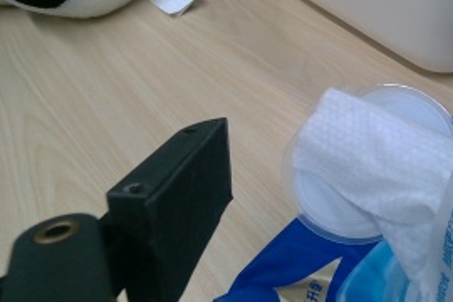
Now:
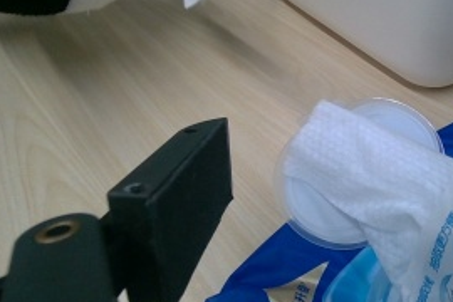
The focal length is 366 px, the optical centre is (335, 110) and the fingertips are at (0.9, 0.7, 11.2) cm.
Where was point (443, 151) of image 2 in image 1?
out of view
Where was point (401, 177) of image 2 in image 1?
[415, 166]
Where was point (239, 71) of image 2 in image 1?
[244, 63]
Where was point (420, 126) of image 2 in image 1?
[434, 112]
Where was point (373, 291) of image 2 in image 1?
[389, 287]
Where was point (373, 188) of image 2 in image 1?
[386, 179]
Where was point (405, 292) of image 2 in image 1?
[424, 289]
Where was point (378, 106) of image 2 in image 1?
[389, 93]
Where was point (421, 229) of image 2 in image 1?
[439, 221]
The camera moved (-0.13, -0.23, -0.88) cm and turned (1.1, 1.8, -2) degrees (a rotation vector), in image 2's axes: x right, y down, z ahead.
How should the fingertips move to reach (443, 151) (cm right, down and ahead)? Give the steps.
Same point in image 1: out of view, so can't triangulate
Estimated depth ~ 18.8 cm
Right of the camera = (x - centre x) * depth / focal length = (443 - 335) * 18.8 / 366 = 5.5 cm
Down from the camera = (y - centre y) * depth / focal length = (151 - 110) * 18.8 / 366 = 2.1 cm
From the fingertips = (right, down, depth) - fingertips = (5.5, 2.1, 18.8) - (0.9, 0.7, 11.2) = (4.6, 1.4, 7.6) cm
Between the fingers? no
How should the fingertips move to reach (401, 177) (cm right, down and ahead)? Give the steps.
Same point in image 1: (415, 166)
Lens distortion: small
With the camera's turn undone = (415, 166) rotated by (-1.1, -1.8, 2) degrees = (401, 175)
Parallax in y = 175 - 177 = -2 px, too small to triangulate
Estimated depth ~ 14.5 cm
Right of the camera = (x - centre x) * depth / focal length = (401 - 335) * 14.5 / 366 = 2.6 cm
Down from the camera = (y - centre y) * depth / focal length = (177 - 110) * 14.5 / 366 = 2.7 cm
From the fingertips = (right, down, depth) - fingertips = (2.6, 2.7, 14.5) - (0.9, 0.7, 11.2) = (1.7, 2.0, 3.3) cm
Between the fingers? no
